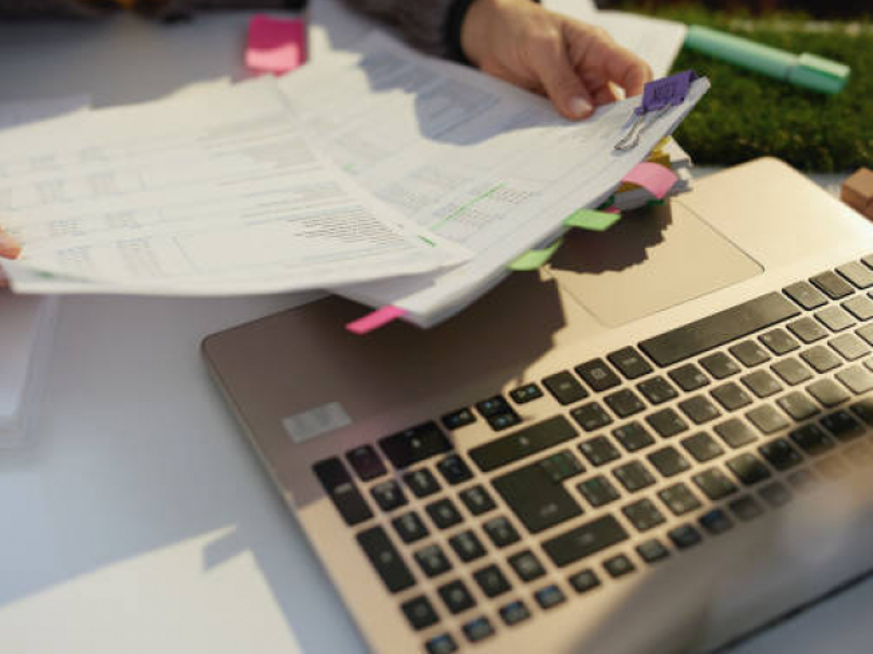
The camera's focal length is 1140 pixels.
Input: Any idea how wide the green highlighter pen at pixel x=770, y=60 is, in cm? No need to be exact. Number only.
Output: 2
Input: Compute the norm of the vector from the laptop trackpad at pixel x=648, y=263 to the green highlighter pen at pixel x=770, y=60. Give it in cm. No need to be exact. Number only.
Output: 27
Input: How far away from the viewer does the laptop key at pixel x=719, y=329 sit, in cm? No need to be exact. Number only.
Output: 55
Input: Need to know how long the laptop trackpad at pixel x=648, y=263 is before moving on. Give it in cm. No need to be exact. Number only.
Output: 10
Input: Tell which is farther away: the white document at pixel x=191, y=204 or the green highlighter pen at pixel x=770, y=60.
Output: green highlighter pen
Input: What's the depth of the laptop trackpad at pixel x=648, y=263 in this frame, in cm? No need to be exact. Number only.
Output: 60
